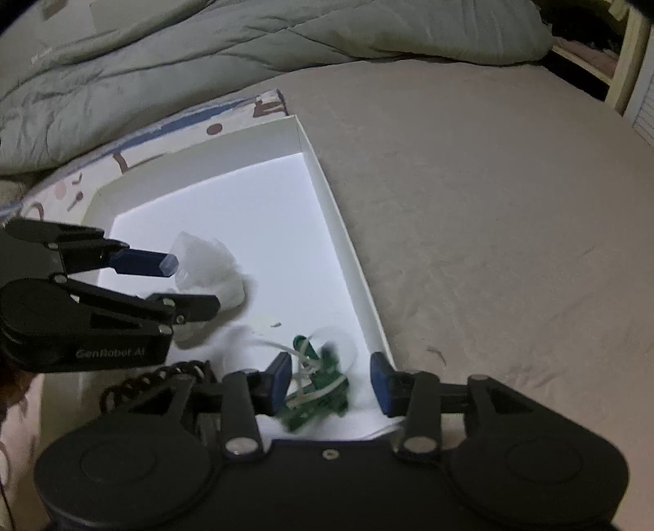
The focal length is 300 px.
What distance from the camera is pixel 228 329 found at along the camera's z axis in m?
0.221

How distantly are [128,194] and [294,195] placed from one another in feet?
0.708

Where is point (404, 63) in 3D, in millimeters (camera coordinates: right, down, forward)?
(160, -495, 544)

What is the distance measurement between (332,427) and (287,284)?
115 millimetres

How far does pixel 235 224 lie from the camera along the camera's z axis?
281 millimetres

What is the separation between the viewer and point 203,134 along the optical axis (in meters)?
0.384

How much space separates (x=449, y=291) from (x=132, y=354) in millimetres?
232

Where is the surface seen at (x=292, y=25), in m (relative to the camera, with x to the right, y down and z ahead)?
(-0.085, -0.537, 0.462)

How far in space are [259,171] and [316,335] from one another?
0.688 ft

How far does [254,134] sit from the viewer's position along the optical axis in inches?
11.99

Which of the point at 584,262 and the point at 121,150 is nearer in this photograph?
the point at 584,262

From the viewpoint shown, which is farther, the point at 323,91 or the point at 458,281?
the point at 323,91

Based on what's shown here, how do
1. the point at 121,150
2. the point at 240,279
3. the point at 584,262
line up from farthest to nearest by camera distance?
the point at 121,150 → the point at 584,262 → the point at 240,279

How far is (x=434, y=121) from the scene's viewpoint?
396 mm

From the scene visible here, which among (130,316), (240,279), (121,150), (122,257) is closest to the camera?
(130,316)

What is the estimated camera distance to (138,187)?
0.993 ft

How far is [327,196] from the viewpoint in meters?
0.232

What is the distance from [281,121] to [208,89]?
34.5cm

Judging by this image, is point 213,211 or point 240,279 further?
point 213,211

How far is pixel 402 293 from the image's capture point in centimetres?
24.8

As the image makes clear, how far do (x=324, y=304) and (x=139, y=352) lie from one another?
5.49 inches

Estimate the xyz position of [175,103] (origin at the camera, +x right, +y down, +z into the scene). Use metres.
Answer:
(-0.322, -0.366, 0.479)

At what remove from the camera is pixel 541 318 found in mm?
222
